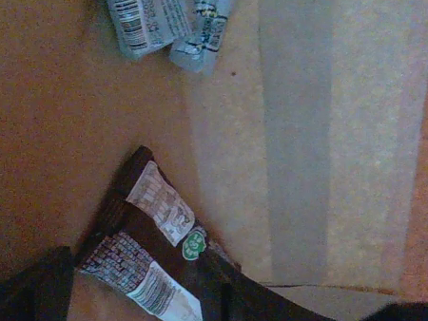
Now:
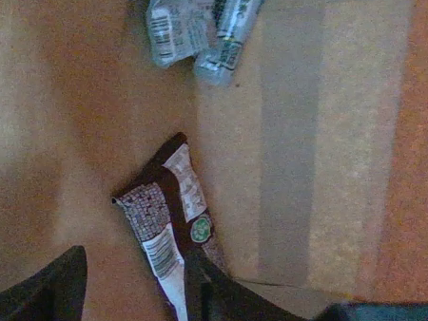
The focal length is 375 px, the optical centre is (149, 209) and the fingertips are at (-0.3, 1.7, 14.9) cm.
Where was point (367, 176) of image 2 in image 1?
[391, 164]
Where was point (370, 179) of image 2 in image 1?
[395, 168]
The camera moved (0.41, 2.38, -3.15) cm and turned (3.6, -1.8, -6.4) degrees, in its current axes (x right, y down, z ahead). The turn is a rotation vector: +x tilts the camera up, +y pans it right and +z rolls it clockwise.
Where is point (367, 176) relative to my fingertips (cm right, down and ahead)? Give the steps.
Same point in image 1: (391, 164)
Lens distortion: small
Without the rotation = (391, 164) rotated by (-3.6, 1.8, 6.4) degrees = (409, 215)
Shift in x = 409 - 367 = 42 px
Pixels from centre = 409 - 149 = 260 px
Depth = (focal length * move right - pixels from centre * move ahead) / shift = (375 * 0.41 - 260 * (-3.15)) / 42 = (153.75 - (-819)) / 42 = 972.75 / 42 = 23.2 cm
Right of the camera = (x - centre x) * depth / focal length = (367 - 149) * 23.2 / 375 = 13.5 cm
Down from the camera = (y - centre y) * depth / focal length = (176 - 209) * 23.2 / 375 = -2.0 cm
Offset = (right, down, depth) - fingertips = (13.5, -2.0, 23.2) - (-0.3, 1.7, 14.9) = (13.8, -3.7, 8.3) cm
Would closing now pinch that exact spot? no
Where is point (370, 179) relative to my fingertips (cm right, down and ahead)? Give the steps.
Same point in image 1: (395, 168)
Lens distortion: small
Without the rotation = (395, 168) rotated by (-3.6, 1.8, 6.4) degrees = (413, 220)
Shift in x = 413 - 370 = 43 px
Pixels from centre = 413 - 149 = 264 px
Depth = (focal length * move right - pixels from centre * move ahead) / shift = (375 * 0.41 - 264 * (-3.15)) / 43 = (153.75 - (-831.6)) / 43 = 985.35 / 43 = 22.9 cm
Right of the camera = (x - centre x) * depth / focal length = (370 - 149) * 22.9 / 375 = 13.5 cm
Down from the camera = (y - centre y) * depth / focal length = (179 - 209) * 22.9 / 375 = -1.8 cm
Offset = (right, down, depth) - fingertips = (13.5, -1.8, 22.9) - (-0.3, 1.7, 14.9) = (13.8, -3.5, 8.0) cm
Would closing now pinch that exact spot? no
